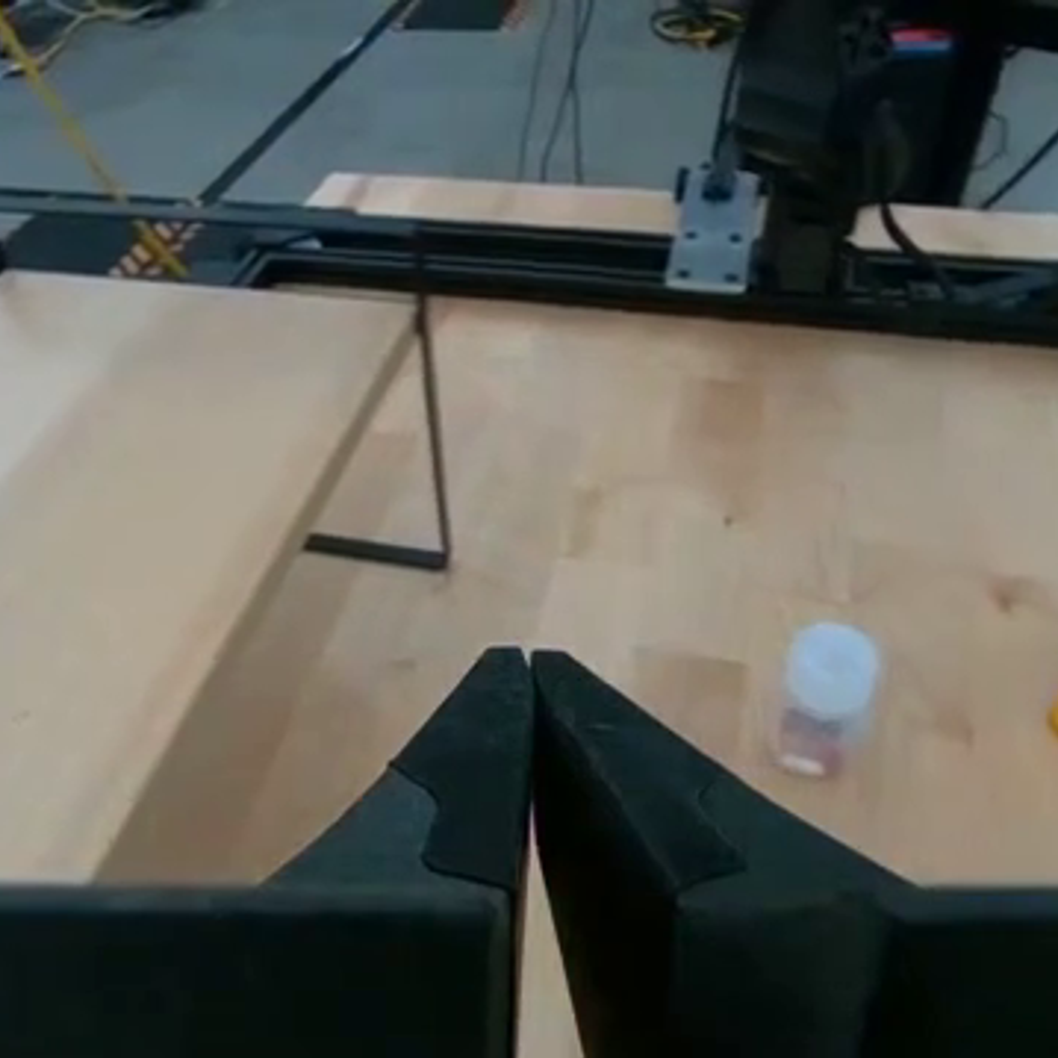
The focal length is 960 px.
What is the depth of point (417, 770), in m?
0.076
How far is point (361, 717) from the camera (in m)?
0.416
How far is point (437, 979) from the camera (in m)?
0.035
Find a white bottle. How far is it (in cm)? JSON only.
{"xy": [835, 652], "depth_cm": 35.1}
